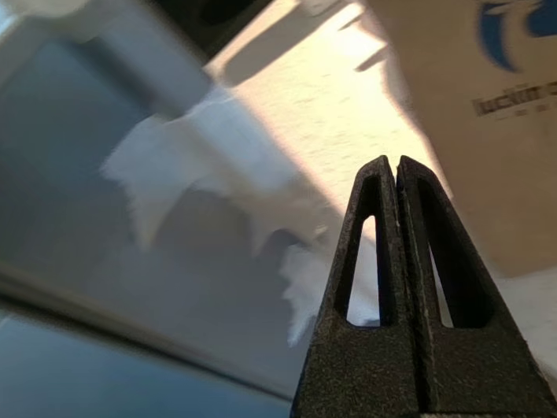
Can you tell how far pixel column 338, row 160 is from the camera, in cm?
I'd say 45.2 cm.
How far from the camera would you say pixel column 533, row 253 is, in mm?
About 299 mm from the camera.
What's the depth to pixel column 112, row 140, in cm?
The depth is 11.2 cm.
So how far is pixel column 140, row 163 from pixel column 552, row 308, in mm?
Approximately 290 mm.
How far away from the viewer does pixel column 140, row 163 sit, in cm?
Close to 11.8 cm.
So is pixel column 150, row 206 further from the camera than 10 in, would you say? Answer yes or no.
No.
